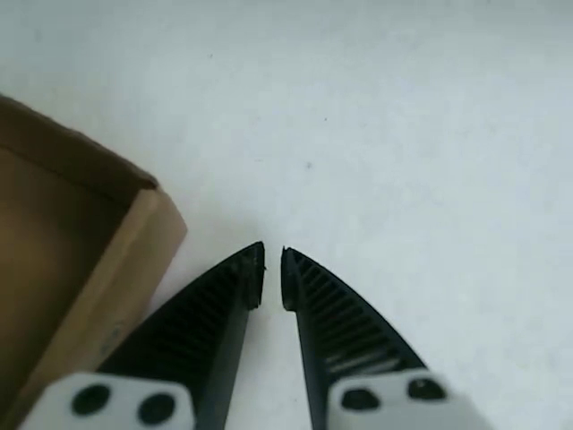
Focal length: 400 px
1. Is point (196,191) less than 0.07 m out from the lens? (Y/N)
N
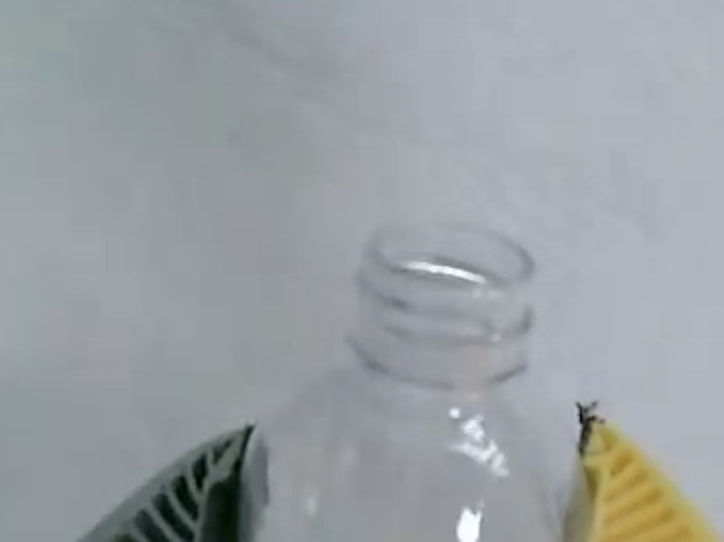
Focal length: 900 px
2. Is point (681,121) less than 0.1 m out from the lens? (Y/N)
N
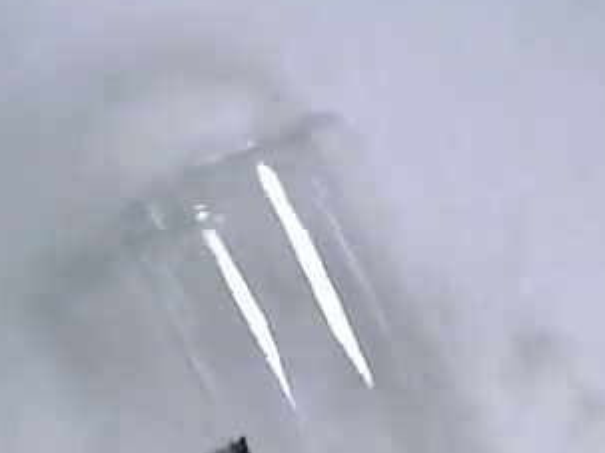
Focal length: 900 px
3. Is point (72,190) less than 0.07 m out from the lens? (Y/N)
N
